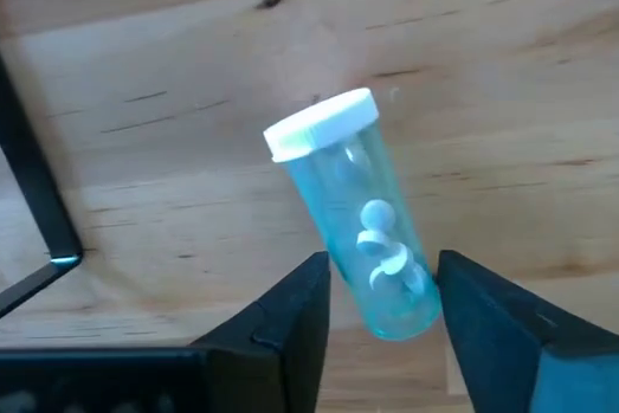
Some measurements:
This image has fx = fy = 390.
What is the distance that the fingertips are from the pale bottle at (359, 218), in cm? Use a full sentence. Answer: The separation between the fingertips and the pale bottle at (359, 218) measures 2.3 cm.
